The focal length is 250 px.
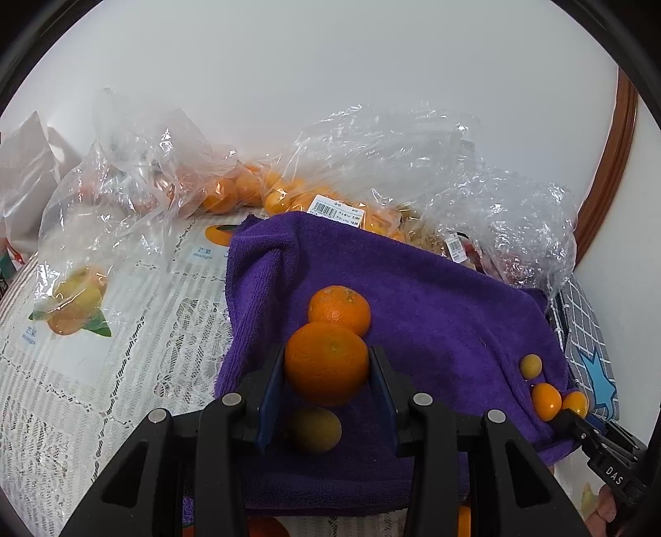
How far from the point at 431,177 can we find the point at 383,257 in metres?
0.164

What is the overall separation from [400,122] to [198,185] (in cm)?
24.3

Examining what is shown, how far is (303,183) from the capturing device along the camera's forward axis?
0.887ft

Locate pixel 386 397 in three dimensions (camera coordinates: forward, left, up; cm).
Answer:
(8.1, -2.1, -3.9)

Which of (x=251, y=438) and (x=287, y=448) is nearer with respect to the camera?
(x=251, y=438)

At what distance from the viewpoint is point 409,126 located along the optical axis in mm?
259

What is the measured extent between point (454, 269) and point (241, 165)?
0.272 m

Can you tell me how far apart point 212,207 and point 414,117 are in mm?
242

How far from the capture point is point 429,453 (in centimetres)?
5.3

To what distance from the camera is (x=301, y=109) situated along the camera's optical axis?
0.905 feet

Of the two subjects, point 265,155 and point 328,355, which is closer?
point 328,355

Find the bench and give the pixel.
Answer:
[103, 371]

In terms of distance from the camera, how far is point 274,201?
0.265m

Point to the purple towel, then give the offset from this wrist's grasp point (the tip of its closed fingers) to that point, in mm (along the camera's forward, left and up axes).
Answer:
[434, 313], offset (95, -103, 9)

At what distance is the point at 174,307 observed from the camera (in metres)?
0.153

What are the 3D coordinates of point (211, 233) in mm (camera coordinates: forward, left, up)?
(221, 109, 50)

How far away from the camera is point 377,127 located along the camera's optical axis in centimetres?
26.6

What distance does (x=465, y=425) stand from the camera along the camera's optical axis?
66mm
